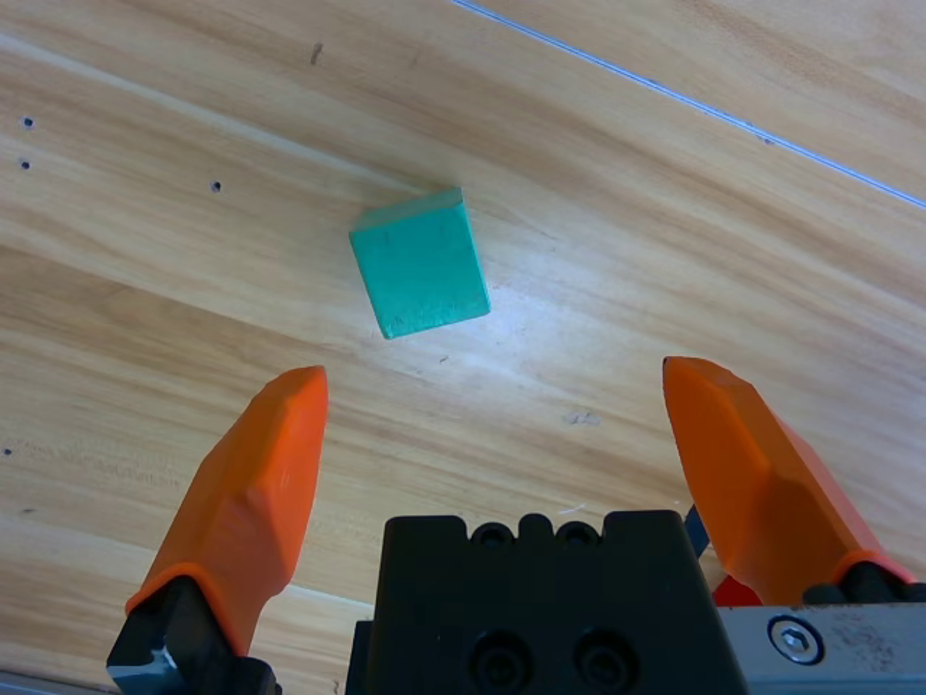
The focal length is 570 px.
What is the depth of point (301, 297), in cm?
24.0
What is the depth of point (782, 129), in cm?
21.9
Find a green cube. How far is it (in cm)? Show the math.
Pixel: (413, 246)
Endpoints: (363, 278), (475, 250)
Span in the image = sqrt((475 - 363)^2 + (278 - 250)^2) = 115 px
Real span ≈ 4.0 cm
Distance from the camera = focal length * real span / span in the image = 570 * 4.0 / 115 = 19.8 cm
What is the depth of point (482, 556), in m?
0.069
